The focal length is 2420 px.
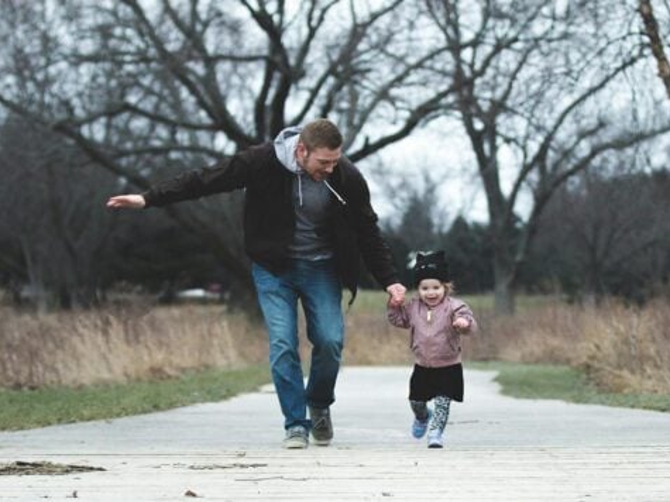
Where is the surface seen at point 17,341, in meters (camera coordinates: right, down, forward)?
(-4.10, 1.17, 31.33)

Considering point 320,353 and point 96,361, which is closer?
point 320,353

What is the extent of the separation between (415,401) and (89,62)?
39.3m

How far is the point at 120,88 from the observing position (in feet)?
183

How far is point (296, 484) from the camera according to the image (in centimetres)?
976

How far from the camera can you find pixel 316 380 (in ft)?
45.4

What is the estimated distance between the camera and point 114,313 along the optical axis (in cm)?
3584

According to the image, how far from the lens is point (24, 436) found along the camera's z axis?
16.6 meters

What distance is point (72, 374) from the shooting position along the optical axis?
1221 inches

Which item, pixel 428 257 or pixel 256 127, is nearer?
pixel 428 257

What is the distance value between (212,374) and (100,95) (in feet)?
69.8

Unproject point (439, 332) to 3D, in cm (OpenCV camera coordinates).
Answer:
(62, 48, 1444)

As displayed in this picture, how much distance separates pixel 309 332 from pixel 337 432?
373cm

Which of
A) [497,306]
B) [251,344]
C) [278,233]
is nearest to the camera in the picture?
[278,233]

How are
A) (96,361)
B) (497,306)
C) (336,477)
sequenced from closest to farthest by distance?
(336,477) → (96,361) → (497,306)

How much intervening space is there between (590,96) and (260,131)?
32.3 meters

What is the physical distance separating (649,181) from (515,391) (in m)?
42.7

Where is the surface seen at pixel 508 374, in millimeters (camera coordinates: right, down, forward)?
(2836, 2018, 39604)

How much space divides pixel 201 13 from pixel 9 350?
2626 cm

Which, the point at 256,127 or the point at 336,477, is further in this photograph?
the point at 256,127

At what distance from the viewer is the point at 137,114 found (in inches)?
2301

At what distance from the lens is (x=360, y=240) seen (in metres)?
14.0

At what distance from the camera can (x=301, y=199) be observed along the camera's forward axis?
1350 cm
